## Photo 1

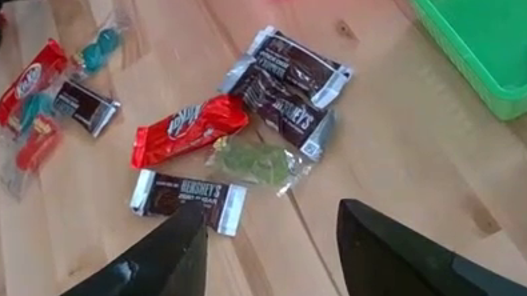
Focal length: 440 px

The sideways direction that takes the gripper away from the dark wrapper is right.
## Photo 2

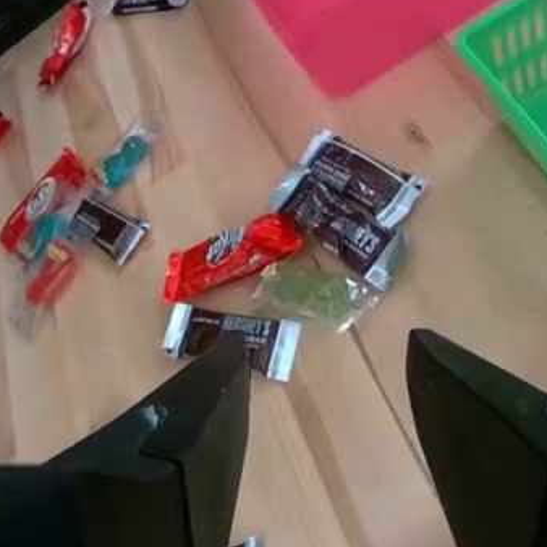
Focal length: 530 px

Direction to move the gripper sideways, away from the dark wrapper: left.
